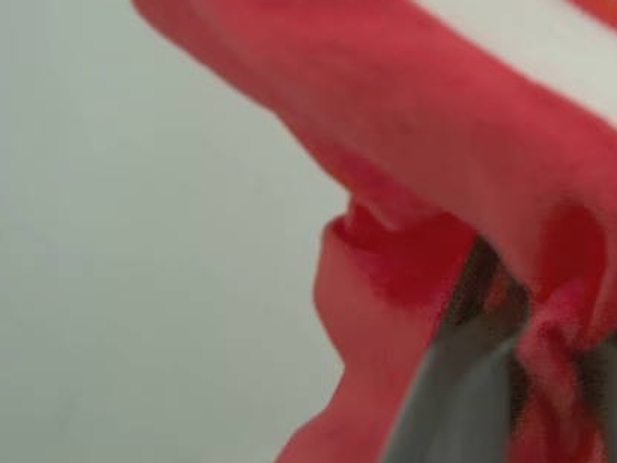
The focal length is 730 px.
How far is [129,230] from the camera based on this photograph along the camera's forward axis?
2.091 feet

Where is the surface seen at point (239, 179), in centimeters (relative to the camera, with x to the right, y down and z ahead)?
(-5.1, -4.2, 62.5)

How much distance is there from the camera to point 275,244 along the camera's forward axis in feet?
2.161

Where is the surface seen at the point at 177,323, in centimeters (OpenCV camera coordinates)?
(-10.4, 7.6, 68.8)

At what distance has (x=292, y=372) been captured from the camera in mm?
732

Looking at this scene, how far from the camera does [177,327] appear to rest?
68.9 centimetres

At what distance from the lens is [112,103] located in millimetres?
582

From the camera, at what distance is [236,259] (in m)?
0.661

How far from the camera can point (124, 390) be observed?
0.716 meters

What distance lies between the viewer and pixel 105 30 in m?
0.555

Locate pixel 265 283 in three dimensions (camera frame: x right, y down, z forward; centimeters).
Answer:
(-3.3, 4.3, 67.7)

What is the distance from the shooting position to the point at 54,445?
28.94 inches

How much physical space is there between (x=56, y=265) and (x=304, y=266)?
0.613ft
